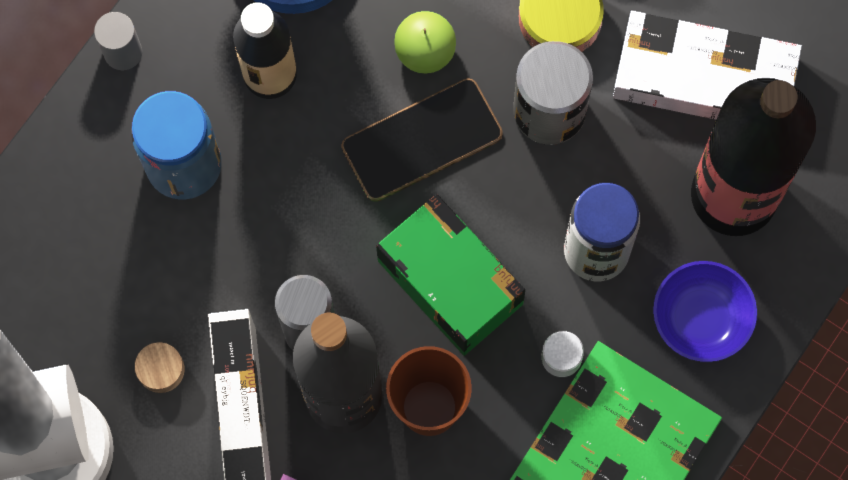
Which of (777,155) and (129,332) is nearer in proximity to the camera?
(777,155)

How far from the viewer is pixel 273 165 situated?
2.246m

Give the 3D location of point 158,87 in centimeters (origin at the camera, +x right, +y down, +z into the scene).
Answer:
(-27.0, -15.5, 226.8)

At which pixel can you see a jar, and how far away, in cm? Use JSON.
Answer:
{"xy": [176, 145], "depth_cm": 211.8}

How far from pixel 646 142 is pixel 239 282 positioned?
1.421ft

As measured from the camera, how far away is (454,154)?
7.344 feet

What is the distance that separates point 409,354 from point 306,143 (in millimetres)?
281

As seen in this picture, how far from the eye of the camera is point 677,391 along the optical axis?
217.3 centimetres

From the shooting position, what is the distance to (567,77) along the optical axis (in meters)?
2.151

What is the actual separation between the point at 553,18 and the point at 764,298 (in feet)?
1.153

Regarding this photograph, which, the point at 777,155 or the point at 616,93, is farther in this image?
the point at 616,93

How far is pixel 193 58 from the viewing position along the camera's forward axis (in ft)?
7.465

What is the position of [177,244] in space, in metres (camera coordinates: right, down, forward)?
(-0.246, 0.004, 2.226)

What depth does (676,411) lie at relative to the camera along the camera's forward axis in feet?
7.113

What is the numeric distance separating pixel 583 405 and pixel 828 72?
0.430 metres

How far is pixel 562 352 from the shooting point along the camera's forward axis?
216.3 cm

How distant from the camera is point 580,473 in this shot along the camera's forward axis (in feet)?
7.065

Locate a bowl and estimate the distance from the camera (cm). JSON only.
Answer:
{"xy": [705, 311], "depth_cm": 220.0}

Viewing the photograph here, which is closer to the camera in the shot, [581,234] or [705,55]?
[581,234]
